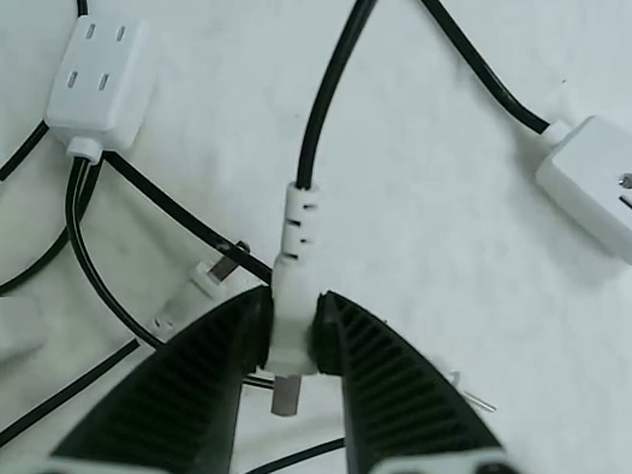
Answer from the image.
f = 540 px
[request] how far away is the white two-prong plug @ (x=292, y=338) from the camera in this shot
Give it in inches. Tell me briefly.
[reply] 5.3 inches from the camera.
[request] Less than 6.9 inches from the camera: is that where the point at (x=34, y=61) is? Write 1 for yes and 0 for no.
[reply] 0
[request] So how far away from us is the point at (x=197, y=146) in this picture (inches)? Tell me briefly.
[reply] Roughly 8.4 inches.
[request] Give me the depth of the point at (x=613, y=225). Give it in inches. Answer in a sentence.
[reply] Its depth is about 7.1 inches.
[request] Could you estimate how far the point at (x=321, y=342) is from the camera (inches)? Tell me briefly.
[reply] Looks like 5.0 inches.
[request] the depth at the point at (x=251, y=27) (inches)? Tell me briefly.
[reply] 8.5 inches or so.
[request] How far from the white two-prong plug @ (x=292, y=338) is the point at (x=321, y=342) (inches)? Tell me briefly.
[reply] Straight line: 0.4 inches.
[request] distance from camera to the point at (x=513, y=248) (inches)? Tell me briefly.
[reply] 7.8 inches, roughly.
